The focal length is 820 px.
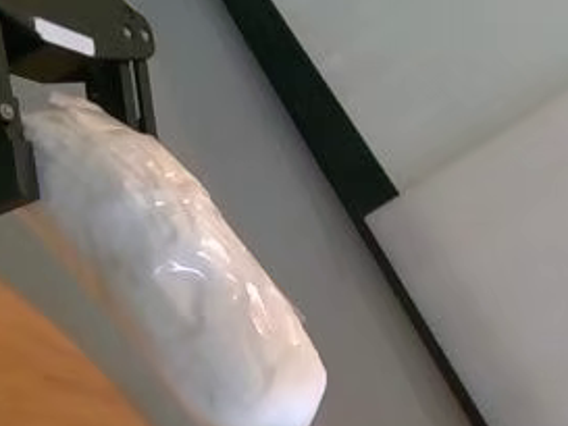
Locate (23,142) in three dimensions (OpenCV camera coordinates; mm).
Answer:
(-78, -21, 247)

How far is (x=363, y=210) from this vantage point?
2.799 feet

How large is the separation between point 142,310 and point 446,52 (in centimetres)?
76.7

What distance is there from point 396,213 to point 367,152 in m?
0.10

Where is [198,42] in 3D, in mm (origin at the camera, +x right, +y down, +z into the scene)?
(-117, -231, 1146)

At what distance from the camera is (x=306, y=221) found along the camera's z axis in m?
0.90

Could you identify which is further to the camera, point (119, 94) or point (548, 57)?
point (548, 57)

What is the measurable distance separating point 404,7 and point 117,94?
0.76 m

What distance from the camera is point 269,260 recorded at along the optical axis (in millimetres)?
893

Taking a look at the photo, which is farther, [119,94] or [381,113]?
[381,113]

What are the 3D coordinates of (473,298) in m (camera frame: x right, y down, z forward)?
(0.172, 0.078, 0.745)

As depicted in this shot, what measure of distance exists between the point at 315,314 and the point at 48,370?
0.31 m

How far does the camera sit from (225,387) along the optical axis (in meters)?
0.22

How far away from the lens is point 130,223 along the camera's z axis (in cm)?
23.2

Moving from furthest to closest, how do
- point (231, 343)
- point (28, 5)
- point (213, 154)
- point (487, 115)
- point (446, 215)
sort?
point (213, 154) → point (487, 115) → point (446, 215) → point (28, 5) → point (231, 343)

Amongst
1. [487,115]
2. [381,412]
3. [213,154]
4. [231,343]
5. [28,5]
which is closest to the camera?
[231,343]

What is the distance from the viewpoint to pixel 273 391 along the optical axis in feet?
0.73

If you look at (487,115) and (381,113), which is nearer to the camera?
(487,115)

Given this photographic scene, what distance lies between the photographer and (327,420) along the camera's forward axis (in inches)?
29.96

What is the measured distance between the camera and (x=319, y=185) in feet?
3.00

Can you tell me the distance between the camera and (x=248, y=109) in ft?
3.38

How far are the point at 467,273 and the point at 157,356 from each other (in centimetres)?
57.1

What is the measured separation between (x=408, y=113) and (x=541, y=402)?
1.200ft
